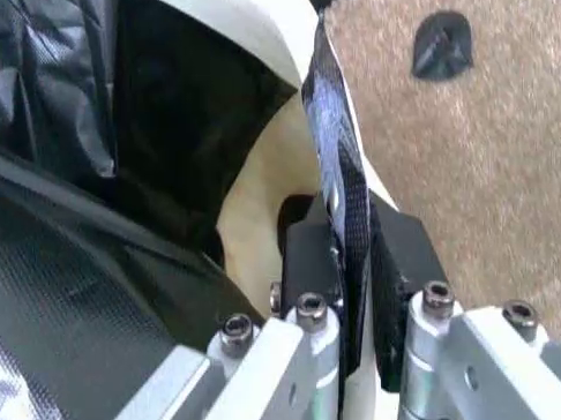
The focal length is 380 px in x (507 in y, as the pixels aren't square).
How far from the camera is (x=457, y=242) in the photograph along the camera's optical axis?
361mm

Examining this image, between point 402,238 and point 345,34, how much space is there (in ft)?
1.289

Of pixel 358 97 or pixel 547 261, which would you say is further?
pixel 358 97

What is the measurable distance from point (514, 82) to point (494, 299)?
16.5 cm

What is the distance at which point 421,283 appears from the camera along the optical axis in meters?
0.091

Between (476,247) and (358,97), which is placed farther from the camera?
(358,97)

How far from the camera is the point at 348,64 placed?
1.475 ft

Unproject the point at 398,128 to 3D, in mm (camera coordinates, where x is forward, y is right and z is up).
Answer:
(408, 132, 68)

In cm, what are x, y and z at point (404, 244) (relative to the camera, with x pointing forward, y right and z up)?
(10.3, 3.5, -0.7)

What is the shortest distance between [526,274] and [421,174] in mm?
121

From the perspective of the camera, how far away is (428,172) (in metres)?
0.385

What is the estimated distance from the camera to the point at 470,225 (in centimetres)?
35.7

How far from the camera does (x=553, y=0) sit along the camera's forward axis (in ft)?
1.165

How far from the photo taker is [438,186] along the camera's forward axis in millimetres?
378

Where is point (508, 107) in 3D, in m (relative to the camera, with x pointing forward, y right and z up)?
(0.359, 0.228, 0.077)

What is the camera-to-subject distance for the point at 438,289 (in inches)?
3.46

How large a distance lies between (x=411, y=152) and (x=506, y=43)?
126 millimetres

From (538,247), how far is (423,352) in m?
0.315

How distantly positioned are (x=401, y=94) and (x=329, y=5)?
136 mm

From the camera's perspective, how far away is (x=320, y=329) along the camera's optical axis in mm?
88
